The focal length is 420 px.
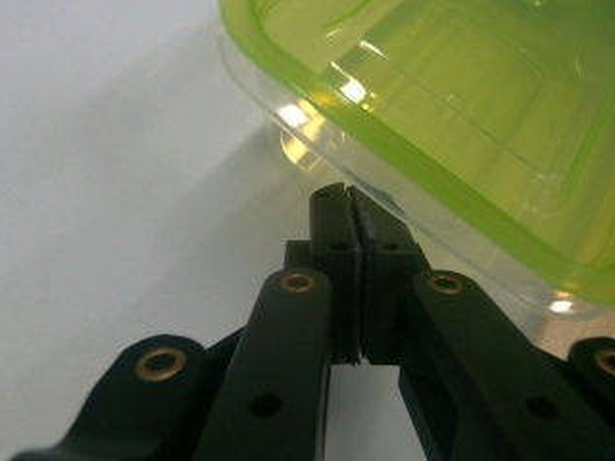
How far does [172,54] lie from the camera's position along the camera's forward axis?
0.142m

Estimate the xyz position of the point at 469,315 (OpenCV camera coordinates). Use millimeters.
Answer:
(27, 14, 68)

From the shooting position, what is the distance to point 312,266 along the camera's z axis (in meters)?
0.087

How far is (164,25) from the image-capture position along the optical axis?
0.477 ft

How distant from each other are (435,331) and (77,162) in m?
0.107

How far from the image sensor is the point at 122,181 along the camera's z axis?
0.395ft

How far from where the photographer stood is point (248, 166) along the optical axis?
0.131m

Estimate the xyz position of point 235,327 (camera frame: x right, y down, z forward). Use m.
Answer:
(-0.019, 0.026, 0.111)

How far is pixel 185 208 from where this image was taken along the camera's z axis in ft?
0.397

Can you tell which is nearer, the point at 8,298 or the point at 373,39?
the point at 8,298

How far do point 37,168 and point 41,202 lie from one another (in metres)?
0.011

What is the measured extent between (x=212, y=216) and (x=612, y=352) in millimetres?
98

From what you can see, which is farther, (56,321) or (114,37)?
(114,37)

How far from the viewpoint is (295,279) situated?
8.1 centimetres

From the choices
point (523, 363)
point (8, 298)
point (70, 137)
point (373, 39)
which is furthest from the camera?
point (373, 39)

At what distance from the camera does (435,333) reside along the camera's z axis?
6.5 cm

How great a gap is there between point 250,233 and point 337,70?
0.081 metres
